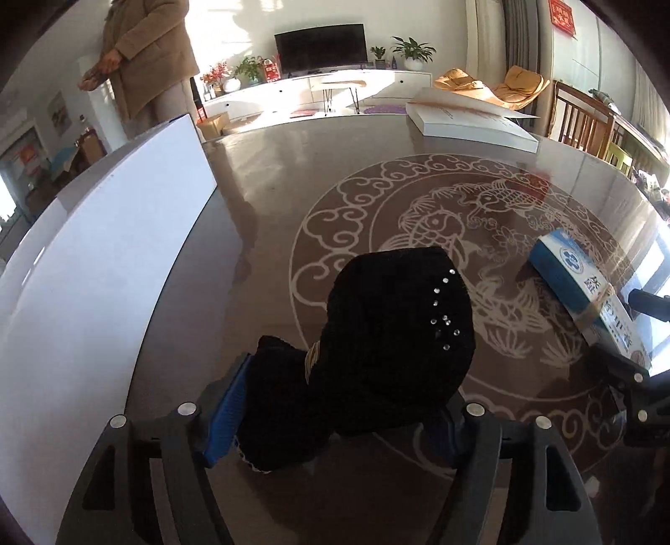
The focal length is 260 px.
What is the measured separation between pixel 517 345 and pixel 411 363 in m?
0.082

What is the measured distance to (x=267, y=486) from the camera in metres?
0.081

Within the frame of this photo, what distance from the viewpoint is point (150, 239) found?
0.154m

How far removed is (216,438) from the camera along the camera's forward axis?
0.204 ft

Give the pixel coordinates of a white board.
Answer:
(105, 252)

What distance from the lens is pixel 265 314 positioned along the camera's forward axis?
0.437ft

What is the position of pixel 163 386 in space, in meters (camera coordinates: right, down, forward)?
(-0.089, 0.052, 0.113)

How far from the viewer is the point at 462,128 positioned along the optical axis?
0.249 meters

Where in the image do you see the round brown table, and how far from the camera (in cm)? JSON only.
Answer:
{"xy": [272, 210], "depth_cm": 19.1}

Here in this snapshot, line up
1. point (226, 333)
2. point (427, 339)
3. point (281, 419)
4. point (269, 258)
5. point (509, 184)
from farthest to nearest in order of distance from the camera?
1. point (509, 184)
2. point (269, 258)
3. point (226, 333)
4. point (281, 419)
5. point (427, 339)

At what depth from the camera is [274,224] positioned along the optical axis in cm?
17.9

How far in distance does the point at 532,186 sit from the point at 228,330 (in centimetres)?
29.5

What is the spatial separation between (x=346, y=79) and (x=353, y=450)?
9.355 ft

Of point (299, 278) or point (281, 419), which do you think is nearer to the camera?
point (281, 419)

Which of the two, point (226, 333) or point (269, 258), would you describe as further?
point (269, 258)

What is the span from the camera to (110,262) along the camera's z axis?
117mm

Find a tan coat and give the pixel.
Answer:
(147,55)

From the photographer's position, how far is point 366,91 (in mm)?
2006

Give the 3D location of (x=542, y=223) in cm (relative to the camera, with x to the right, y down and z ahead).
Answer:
(17.6, -5.5, 15.0)

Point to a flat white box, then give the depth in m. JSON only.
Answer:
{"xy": [473, 126], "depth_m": 0.238}

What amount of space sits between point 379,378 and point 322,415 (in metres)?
0.029
